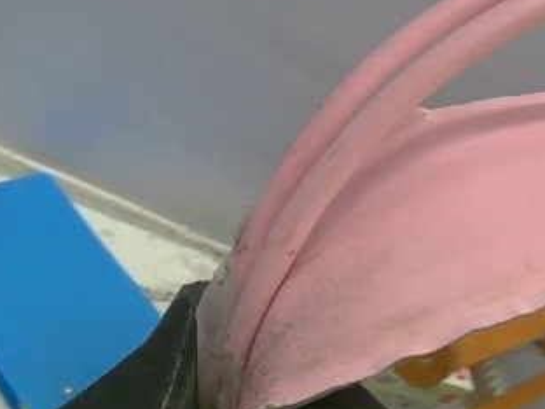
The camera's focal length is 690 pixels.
1. What is the distance between the camera and the spot at (96, 287)? Use a full sentence.
The estimated depth of the spot at (96, 287) from the camera is 62 centimetres.
2. please estimate depth for the spot at (350, 338)
Use a full sentence.
From the lens, the spot at (350, 338) is about 9 centimetres away.
3. I want to know how far the spot at (119, 334) is from the camera. Use a full sentence.
The camera sees the spot at (119, 334) at a depth of 60 centimetres.
